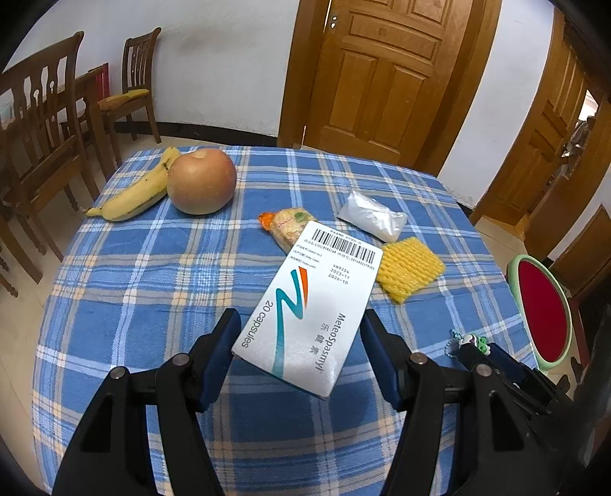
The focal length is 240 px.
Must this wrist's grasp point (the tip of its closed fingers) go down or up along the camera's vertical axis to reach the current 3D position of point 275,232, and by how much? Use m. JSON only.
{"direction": "up", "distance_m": 0.053}

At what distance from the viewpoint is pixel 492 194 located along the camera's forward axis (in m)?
1.07

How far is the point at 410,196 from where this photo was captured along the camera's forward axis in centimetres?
32.1

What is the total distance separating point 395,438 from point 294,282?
139mm

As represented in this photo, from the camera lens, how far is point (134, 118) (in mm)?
1291

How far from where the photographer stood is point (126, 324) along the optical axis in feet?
0.46

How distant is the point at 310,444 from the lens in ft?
0.38

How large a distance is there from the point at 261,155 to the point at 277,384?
11.50 inches

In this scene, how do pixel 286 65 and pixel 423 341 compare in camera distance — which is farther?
pixel 286 65

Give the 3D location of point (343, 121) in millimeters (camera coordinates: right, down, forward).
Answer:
(259, -839, 1323)

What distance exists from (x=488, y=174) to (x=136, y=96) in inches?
87.26

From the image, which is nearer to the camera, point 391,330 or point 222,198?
point 391,330

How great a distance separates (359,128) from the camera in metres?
1.32

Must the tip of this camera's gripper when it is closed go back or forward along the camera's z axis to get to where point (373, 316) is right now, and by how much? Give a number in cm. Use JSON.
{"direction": "back", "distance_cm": 2.4}

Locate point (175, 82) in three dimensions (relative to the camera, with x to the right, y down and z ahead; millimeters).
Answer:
(-857, -1149, 1101)

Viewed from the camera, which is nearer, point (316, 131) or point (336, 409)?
point (336, 409)

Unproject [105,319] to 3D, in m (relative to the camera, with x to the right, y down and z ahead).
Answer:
(-0.162, 0.055, 0.136)

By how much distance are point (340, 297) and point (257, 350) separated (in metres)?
0.05

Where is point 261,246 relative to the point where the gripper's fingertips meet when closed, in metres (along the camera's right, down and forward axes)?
(-0.037, -0.040, 0.082)

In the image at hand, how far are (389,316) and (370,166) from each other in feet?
0.85

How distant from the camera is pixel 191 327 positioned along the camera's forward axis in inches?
6.00

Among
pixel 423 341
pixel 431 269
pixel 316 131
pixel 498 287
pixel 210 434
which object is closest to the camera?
pixel 210 434

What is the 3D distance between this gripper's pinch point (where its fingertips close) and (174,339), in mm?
98

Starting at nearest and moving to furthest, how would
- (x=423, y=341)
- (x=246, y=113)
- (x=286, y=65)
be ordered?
(x=423, y=341) < (x=286, y=65) < (x=246, y=113)

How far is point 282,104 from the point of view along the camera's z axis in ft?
3.69

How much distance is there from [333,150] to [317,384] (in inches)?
62.80

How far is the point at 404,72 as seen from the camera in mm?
952
